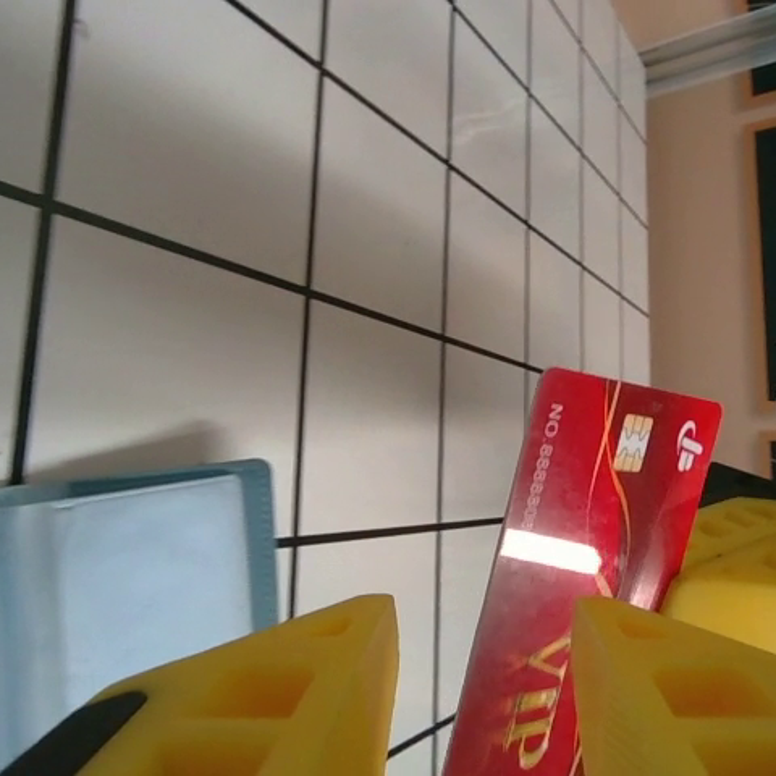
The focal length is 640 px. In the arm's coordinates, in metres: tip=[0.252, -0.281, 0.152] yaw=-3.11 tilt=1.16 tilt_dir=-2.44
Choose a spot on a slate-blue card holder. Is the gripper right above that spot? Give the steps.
Slate-blue card holder: at (109, 548)
Spot straight below the gripper: (24, 564)
Offset right in the picture ≈ 0.020 m
Offset up in the picture ≈ 0.002 m
Picture right, in the arm's axes = (cos(yaw), sin(yaw)) = (cos(-3.11), sin(-3.11)) = (-1.000, -0.032)
Picture up, in the arm's axes = (-sin(yaw), cos(yaw)) = (0.032, -1.000)
Move = offset right * picture right + offset up * picture up = 0.020 * (-1.000, -0.032) + 0.002 * (0.032, -1.000) = (-0.020, -0.003) m
Goal = tip + move = (0.252, -0.281) + (-0.020, -0.003) = (0.232, -0.284) m
Length of the move = sqrt((-0.020)^2 + (-0.003)^2) = 0.02022 m
Lined up (within 0.02 m)? 0.02022 >= 0.02, so no
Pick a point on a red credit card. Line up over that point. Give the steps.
Red credit card: at (608, 535)
Spot straight below the gripper: (24, 564)
Offset right in the picture ≈ 0.036 m
Offset up in the picture ≈ 0.011 m
Picture right, in the arm's axes = (cos(yaw), sin(yaw)) = (cos(-3.11), sin(-3.11)) = (-1.000, -0.032)
Picture up, in the arm's axes = (-sin(yaw), cos(yaw)) = (0.032, -1.000)
Move = offset right * picture right + offset up * picture up = 0.036 * (-1.000, -0.032) + 0.011 * (0.032, -1.000) = (-0.036, -0.012) m
Goal = tip + move = (0.252, -0.281) + (-0.036, -0.012) = (0.216, -0.293) m
Length of the move = sqrt((-0.036)^2 + (-0.012)^2) = 0.038 m
Lined up to begin with (within 0.02 m)? 0.038 >= 0.02, so no
